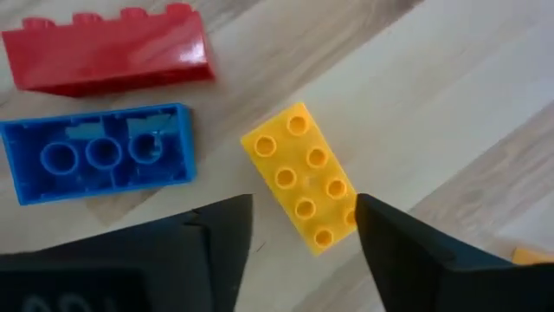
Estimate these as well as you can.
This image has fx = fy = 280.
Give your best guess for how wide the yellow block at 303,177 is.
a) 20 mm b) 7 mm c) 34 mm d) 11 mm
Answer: c
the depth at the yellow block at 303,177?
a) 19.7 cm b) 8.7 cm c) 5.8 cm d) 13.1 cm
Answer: d
